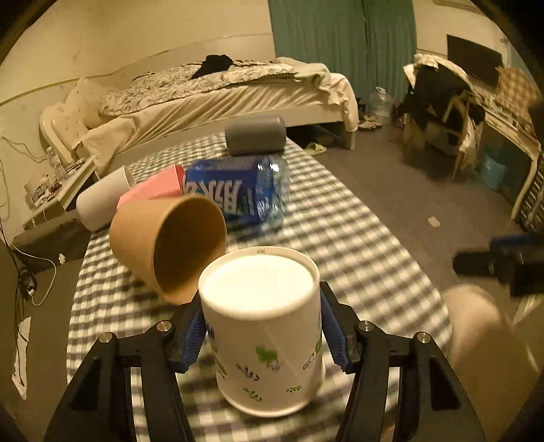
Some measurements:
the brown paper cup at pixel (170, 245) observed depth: 21.3 cm
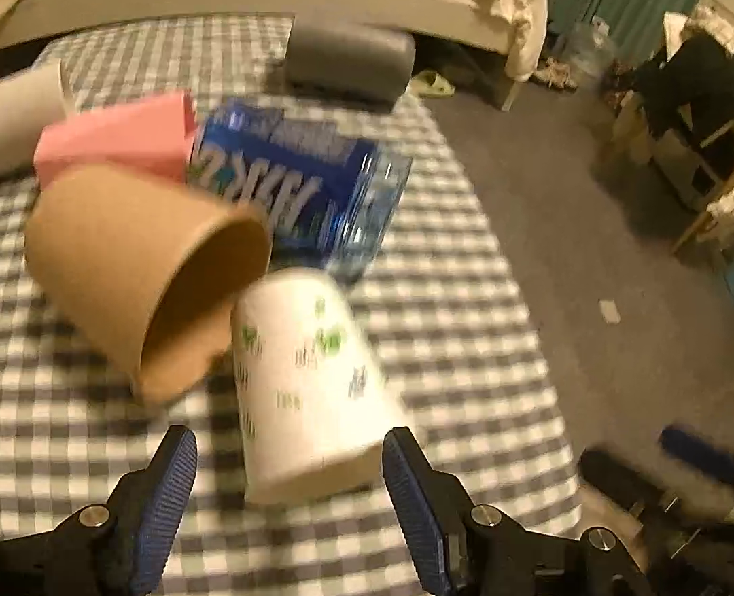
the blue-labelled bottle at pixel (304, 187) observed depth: 19.4 cm
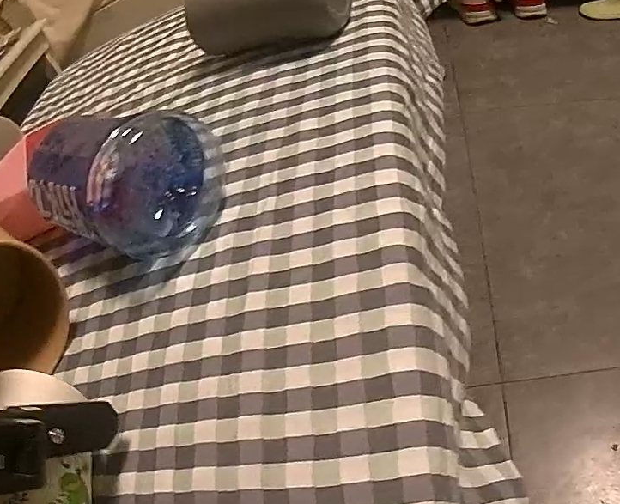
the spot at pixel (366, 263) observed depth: 21.4 cm
